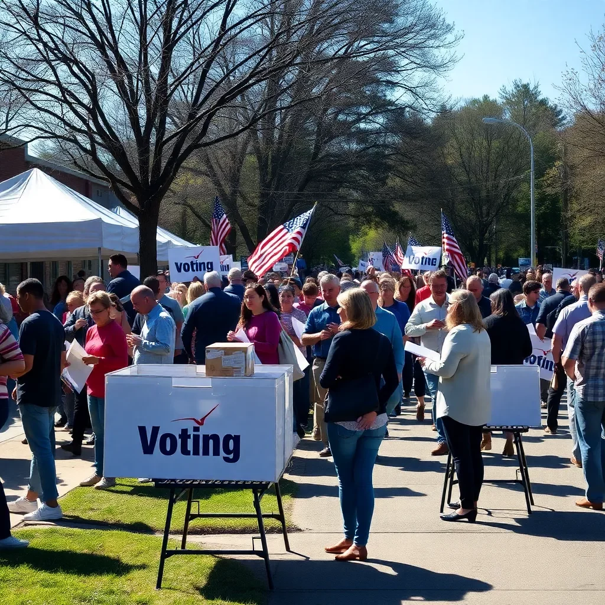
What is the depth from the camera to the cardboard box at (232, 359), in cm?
527.7
